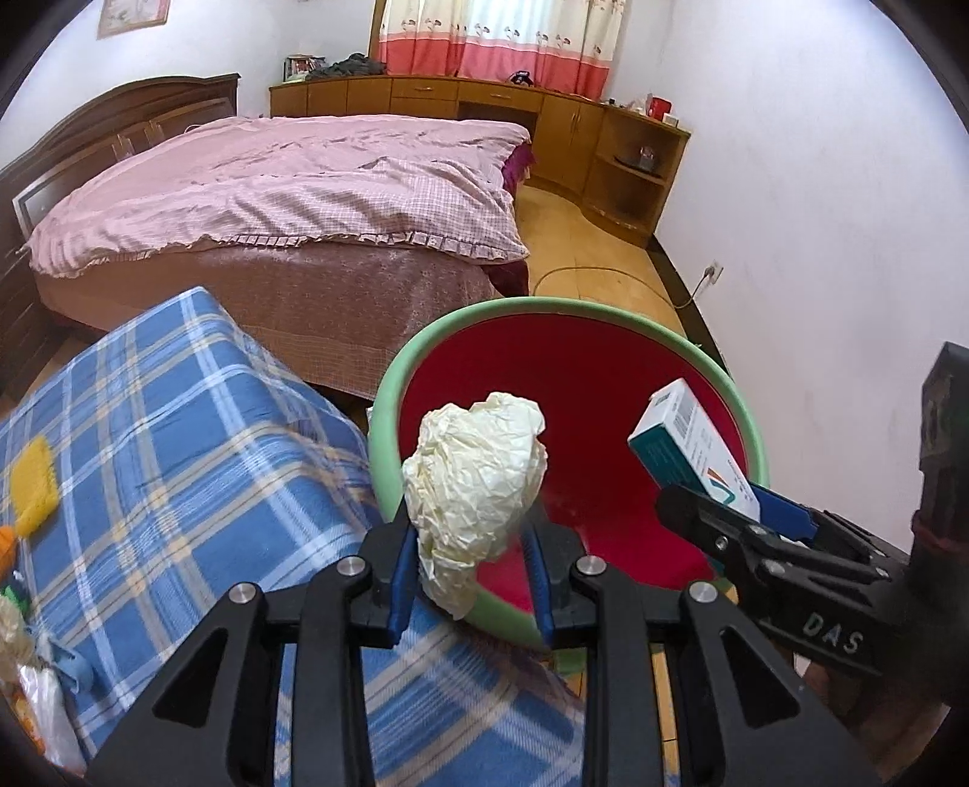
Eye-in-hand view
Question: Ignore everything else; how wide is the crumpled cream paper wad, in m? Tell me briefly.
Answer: Best guess: 0.036 meters.

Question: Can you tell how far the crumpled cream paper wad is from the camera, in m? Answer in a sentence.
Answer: That's 0.094 meters.

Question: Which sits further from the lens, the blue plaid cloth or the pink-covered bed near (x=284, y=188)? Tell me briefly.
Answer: The pink-covered bed, I'd say.

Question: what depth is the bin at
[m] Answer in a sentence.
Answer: That's 0.193 meters.

